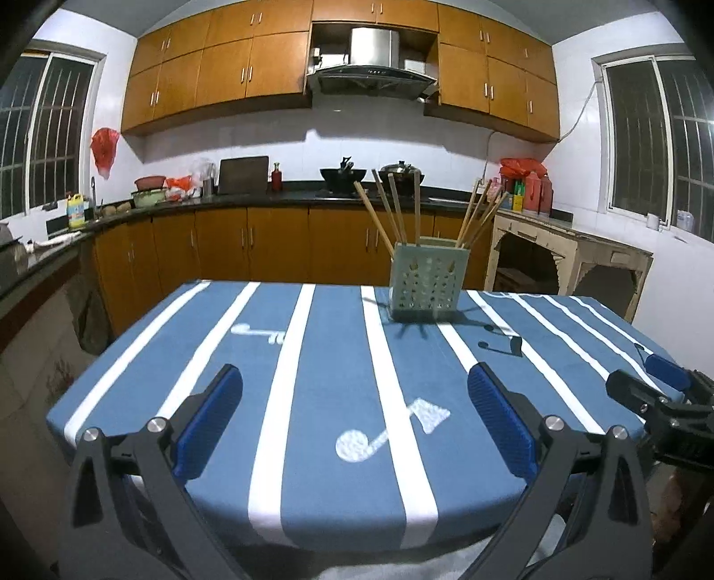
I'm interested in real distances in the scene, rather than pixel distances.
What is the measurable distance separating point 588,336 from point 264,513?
0.66 metres

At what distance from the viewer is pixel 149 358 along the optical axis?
317mm

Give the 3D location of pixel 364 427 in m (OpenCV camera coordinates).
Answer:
(0.009, 0.144, 0.264)

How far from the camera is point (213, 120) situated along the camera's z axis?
170.9 cm

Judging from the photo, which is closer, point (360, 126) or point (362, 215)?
point (362, 215)

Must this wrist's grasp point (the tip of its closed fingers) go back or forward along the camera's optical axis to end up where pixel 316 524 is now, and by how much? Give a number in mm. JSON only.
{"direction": "forward", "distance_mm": 30}

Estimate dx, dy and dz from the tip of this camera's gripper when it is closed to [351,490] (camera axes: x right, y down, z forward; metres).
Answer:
(-0.003, 0.139, 0.061)

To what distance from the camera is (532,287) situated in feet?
4.14

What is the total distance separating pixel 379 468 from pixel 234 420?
15.9 centimetres

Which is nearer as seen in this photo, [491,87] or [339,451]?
[339,451]

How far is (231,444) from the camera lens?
0.725 ft

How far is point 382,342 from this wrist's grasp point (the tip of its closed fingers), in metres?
0.30

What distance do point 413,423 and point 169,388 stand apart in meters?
0.30

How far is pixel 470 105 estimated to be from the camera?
1.45m

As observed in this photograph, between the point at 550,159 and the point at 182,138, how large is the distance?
315.1 cm

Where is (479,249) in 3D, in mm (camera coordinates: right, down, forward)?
(799, -267, 1636)

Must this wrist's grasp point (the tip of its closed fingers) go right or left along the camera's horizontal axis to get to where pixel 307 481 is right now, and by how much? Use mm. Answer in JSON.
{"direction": "left", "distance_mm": 42}

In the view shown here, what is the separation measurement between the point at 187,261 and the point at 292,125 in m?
1.27

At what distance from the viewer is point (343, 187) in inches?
65.90

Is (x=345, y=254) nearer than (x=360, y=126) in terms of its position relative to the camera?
Yes

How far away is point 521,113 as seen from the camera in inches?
57.17

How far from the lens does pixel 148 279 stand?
1.48 m

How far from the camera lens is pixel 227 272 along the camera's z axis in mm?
1633

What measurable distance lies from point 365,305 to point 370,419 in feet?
0.94

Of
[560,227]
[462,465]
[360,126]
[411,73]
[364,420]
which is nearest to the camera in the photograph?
[462,465]

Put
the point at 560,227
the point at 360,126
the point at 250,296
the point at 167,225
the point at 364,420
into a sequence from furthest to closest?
the point at 360,126
the point at 167,225
the point at 560,227
the point at 250,296
the point at 364,420

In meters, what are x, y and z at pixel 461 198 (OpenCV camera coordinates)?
(0.865, -0.758, 2.040)
